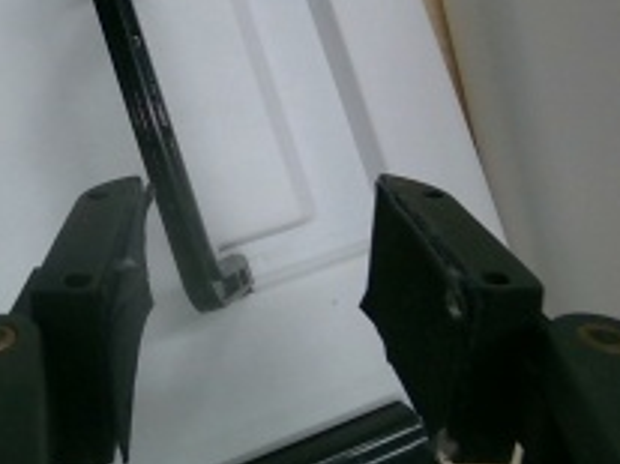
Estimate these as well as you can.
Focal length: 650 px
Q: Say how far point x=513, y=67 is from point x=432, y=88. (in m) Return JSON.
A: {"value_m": 0.026}
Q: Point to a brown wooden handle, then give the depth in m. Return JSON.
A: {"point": null, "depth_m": null}
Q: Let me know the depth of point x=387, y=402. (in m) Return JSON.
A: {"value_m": 0.200}
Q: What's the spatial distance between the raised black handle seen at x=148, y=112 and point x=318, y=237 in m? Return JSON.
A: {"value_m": 0.074}
